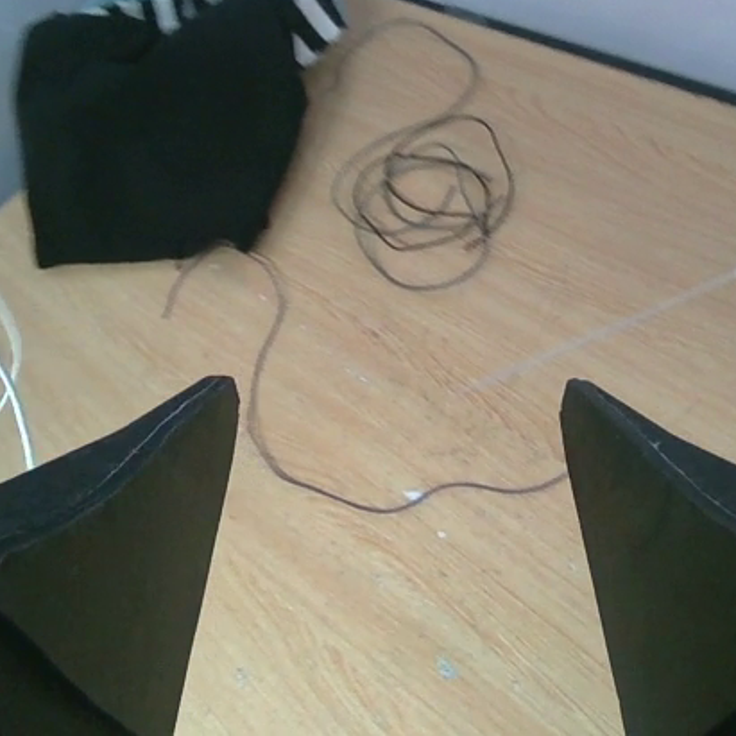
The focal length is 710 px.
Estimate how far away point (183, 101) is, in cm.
66.4
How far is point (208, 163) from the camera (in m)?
0.671
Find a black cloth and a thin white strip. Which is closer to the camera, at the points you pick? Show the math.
Black cloth: at (158, 135), depth ≈ 66.4 cm
Thin white strip: at (735, 274), depth ≈ 55.7 cm
Compare the depths: 55.7 < 66.4
Closer to the camera: thin white strip
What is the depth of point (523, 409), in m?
0.536
